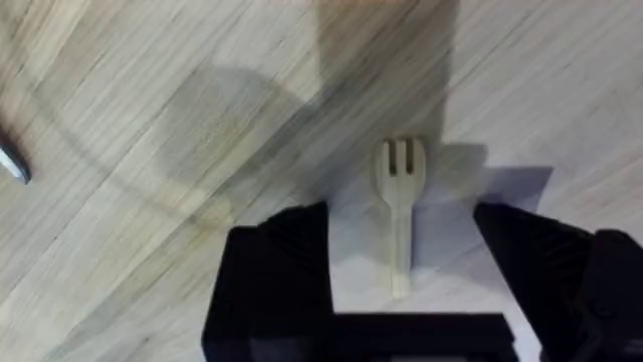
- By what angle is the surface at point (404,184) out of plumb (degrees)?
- 85 degrees
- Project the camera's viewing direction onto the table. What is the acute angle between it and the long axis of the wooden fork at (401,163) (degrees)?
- 1 degree
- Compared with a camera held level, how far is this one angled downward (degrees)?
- 58 degrees
